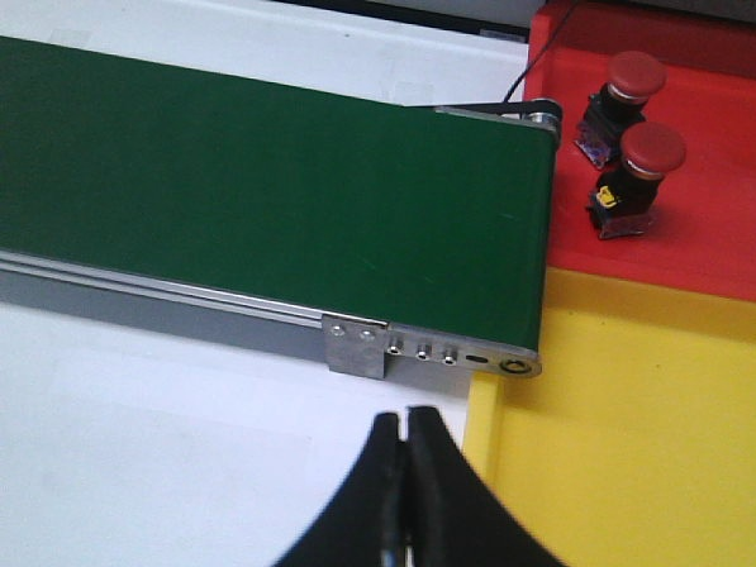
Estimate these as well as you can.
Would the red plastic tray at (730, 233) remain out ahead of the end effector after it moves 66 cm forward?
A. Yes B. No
B
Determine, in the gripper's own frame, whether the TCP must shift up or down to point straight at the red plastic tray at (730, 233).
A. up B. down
B
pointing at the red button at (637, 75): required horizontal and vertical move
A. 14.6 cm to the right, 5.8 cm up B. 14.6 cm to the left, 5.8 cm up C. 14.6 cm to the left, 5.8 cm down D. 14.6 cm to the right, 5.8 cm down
A
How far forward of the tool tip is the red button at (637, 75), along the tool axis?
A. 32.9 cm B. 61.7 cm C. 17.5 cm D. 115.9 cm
A
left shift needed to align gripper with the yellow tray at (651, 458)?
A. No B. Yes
A
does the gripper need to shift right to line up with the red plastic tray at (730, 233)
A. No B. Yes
B
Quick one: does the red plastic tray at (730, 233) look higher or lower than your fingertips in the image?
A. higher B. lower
A
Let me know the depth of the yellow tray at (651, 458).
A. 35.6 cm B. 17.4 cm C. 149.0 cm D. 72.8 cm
A
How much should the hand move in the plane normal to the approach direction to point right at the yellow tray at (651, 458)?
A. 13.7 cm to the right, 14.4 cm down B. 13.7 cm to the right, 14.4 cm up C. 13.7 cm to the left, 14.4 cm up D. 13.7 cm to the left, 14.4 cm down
A
